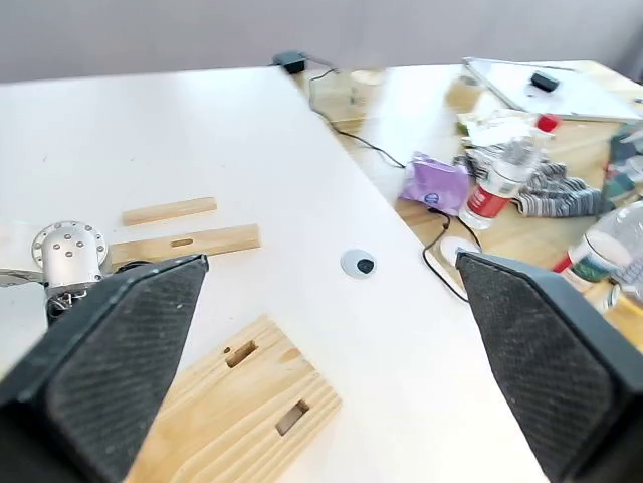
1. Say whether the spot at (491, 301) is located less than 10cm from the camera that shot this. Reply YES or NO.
YES
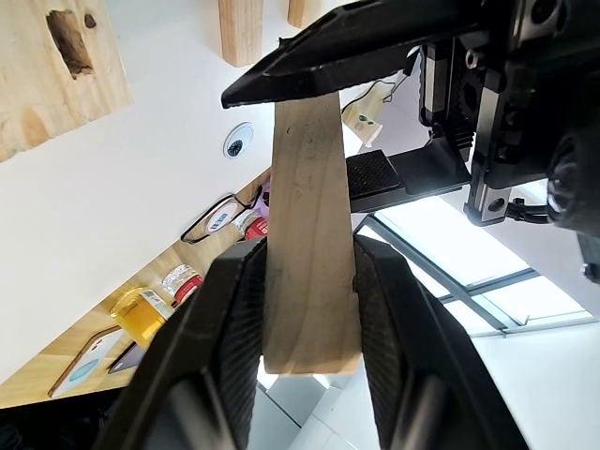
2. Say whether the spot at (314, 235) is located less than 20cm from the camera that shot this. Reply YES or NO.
YES
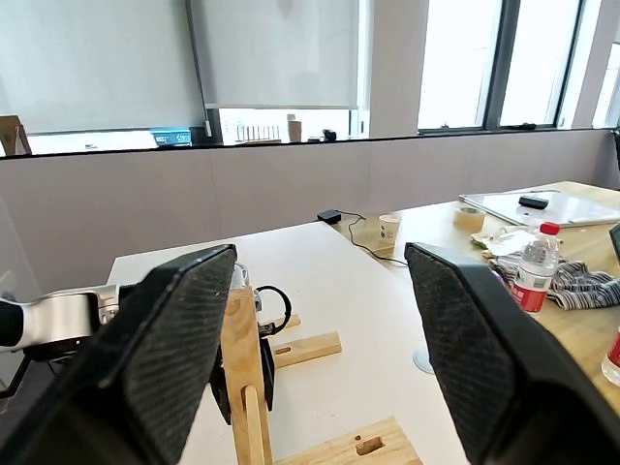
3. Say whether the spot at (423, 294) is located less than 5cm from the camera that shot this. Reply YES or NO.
NO
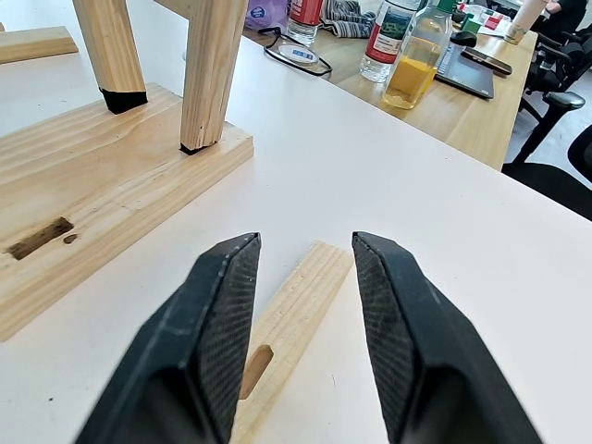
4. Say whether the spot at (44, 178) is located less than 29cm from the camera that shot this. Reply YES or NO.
YES
